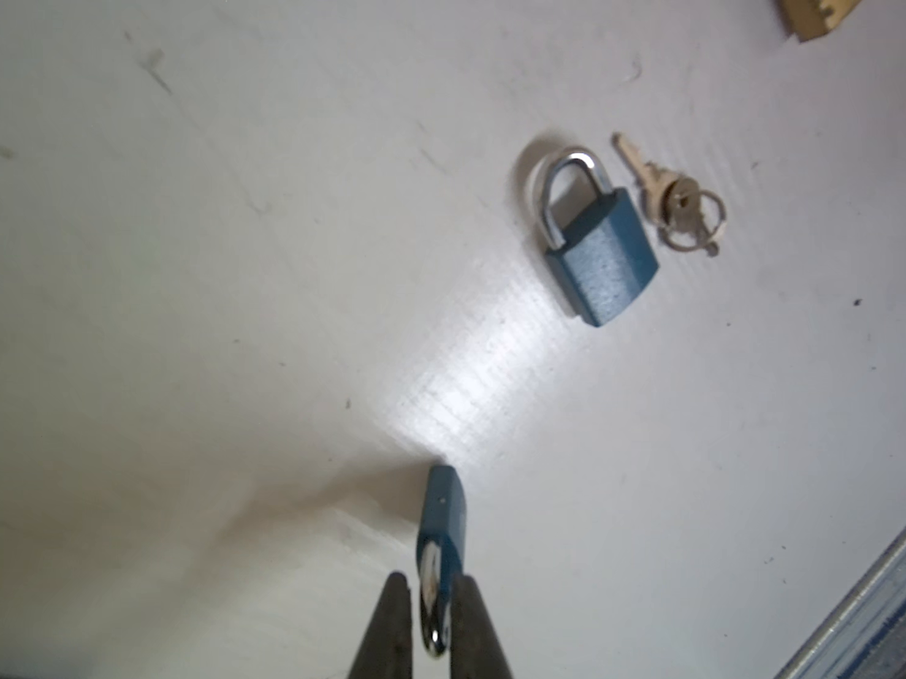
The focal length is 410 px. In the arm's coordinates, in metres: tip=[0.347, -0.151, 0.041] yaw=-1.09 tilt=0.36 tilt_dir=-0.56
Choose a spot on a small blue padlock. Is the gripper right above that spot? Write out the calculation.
Small blue padlock: pixel (445, 508)
Spot straight below the gripper: (430, 605)
Offset right in the picture: about 0.007 m
Offset up in the picture: about 0.014 m
Picture right, in the arm's axes = (cos(yaw), sin(yaw)) = (cos(-1.09), sin(-1.09)) = (0.462, -0.887)
Picture up, in the arm's axes = (-sin(yaw), cos(yaw)) = (0.887, 0.462)
Move = offset right * picture right + offset up * picture up = 0.007 * (0.462, -0.887) + 0.014 * (0.887, 0.462) = (0.016, 0.000) m
Target = tip + move = (0.347, -0.151) + (0.016, 0.000) = (0.363, -0.151) m
Distance to move = sqrt(0.016^2 + 0.000^2) = 0.016 m
Lined up (within 0.02 m)? 0.016 < 0.02, so yes
